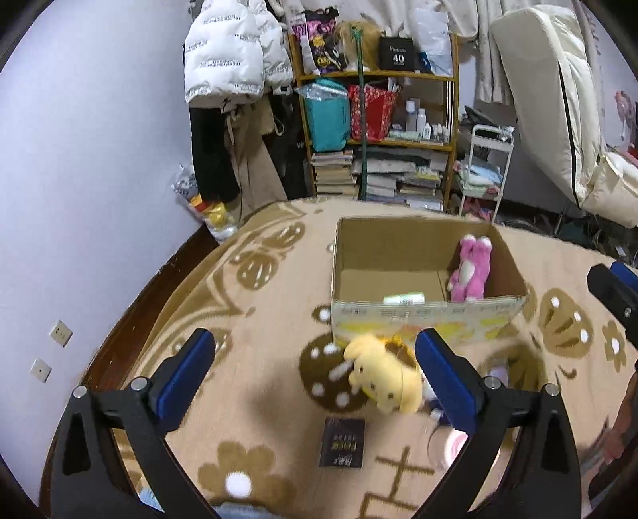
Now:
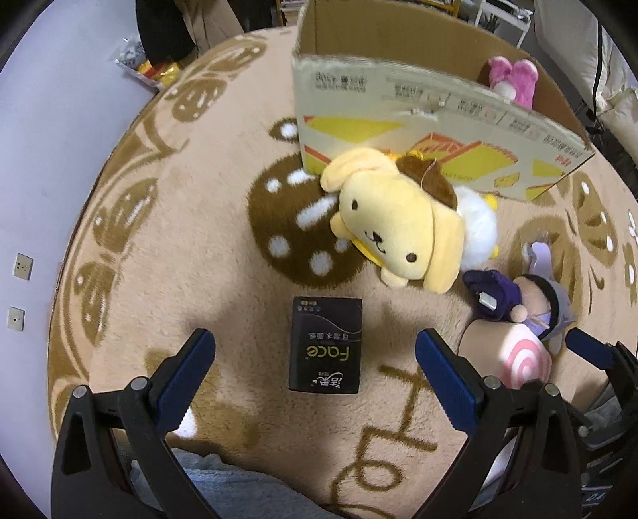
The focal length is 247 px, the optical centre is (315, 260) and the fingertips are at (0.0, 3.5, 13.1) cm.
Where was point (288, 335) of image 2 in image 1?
[320, 439]
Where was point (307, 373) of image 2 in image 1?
[330, 458]
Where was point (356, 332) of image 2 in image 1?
[360, 436]
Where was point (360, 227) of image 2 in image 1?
[364, 381]
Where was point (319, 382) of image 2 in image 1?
[338, 461]
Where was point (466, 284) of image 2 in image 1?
[431, 408]
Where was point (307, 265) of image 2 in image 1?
[334, 400]
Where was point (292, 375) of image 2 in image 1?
[322, 458]
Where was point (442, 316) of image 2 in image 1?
[417, 427]
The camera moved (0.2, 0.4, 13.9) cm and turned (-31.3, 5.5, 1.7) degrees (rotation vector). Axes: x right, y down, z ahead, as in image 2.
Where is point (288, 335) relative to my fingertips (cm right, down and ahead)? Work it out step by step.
Match in image 1: (320, 439)
Lens distortion: too large to triangulate
Estimated depth ≈ 16.7 cm
Right of the camera ≈ -1.9 cm
Down from the camera ≈ 5.3 cm
From the fingertips = (right, down, depth) − fingertips = (-1.9, 5.3, 16.7) − (0.0, 3.5, 13.1) = (-1.9, 1.8, 3.6) cm
Is that point where the fingertips would close? no
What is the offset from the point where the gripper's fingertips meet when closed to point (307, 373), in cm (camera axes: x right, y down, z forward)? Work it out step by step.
Match in image 1: (330, 458)
Lens distortion: too large to triangulate
Estimated depth ≈ 14.3 cm
Right of the camera ≈ -0.5 cm
Down from the camera ≈ 7.1 cm
From the fingertips = (right, down, depth) − fingertips = (-0.5, 7.1, 14.3) − (0.0, 3.5, 13.1) = (-0.5, 3.6, 1.2) cm
Is that point where the fingertips would close? no
